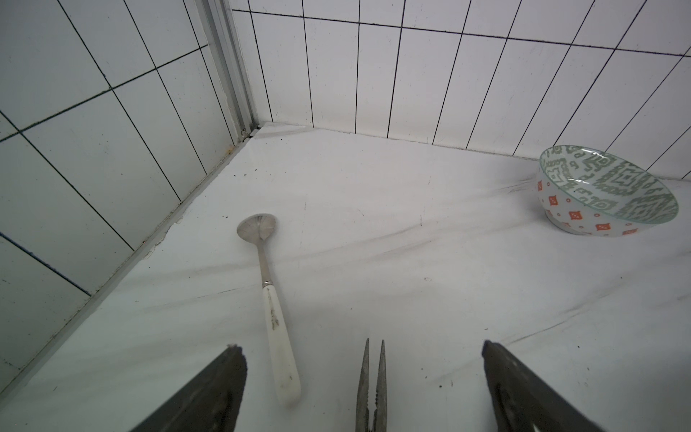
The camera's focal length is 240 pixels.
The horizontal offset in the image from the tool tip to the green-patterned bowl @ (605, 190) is 29.0 cm right.
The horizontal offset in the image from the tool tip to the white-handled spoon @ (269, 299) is 7.2 cm left.
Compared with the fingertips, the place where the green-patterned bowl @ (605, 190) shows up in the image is higher.
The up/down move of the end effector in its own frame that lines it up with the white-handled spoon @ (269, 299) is 5.8 cm down.
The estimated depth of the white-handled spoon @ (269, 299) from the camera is 19.8 cm.
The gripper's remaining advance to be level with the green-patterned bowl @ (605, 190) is 20.3 cm.
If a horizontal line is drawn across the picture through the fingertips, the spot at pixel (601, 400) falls below it.
